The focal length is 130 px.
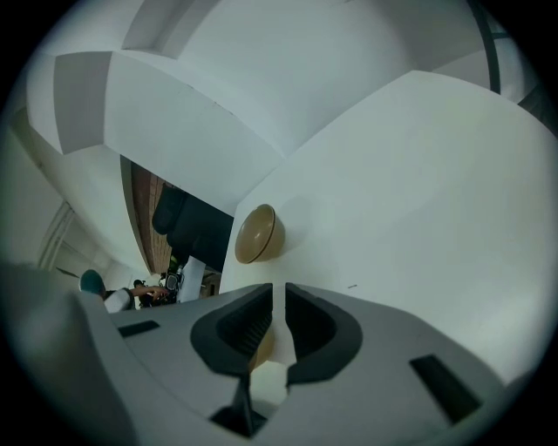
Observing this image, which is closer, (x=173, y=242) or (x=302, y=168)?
(x=302, y=168)

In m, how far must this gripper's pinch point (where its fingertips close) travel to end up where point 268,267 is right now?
0.139

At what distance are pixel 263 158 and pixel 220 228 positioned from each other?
0.532 m

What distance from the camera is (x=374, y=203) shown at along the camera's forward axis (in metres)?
0.147

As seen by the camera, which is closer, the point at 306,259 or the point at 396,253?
the point at 396,253

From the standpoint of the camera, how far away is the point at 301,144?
0.369m

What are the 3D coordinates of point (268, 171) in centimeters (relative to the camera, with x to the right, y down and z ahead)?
(-3.5, -17.3, 44.5)

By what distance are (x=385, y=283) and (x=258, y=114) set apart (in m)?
0.440

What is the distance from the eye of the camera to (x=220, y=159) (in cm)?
40.8

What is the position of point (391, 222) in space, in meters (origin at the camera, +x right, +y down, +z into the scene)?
(0.129, 0.003, 0.122)

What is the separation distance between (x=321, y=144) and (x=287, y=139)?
0.116 meters

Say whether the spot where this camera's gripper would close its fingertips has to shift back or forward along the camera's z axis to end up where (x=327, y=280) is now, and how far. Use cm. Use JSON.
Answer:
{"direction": "forward", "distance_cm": 4.3}

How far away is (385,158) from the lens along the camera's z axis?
0.153 m

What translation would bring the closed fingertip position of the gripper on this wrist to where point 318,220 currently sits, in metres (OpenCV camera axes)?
(0.072, -0.052, 0.099)

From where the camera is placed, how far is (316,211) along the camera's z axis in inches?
8.63

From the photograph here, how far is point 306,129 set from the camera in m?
0.335

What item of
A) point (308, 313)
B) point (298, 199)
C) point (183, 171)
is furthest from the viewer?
point (183, 171)

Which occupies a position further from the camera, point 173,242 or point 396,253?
point 173,242

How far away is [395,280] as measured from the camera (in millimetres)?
96

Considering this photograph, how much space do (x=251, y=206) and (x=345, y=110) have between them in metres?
0.418

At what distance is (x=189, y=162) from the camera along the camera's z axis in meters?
0.409

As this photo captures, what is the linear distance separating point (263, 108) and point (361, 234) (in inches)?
14.93

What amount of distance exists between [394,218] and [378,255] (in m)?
0.047

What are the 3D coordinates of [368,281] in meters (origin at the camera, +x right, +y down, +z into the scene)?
(0.096, 0.065, 0.116)

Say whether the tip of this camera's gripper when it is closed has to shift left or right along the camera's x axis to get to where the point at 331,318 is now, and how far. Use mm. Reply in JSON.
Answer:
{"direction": "right", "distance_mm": 35}

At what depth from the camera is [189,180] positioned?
1.559ft

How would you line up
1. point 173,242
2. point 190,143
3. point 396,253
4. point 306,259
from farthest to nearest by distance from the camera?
1. point 173,242
2. point 190,143
3. point 306,259
4. point 396,253
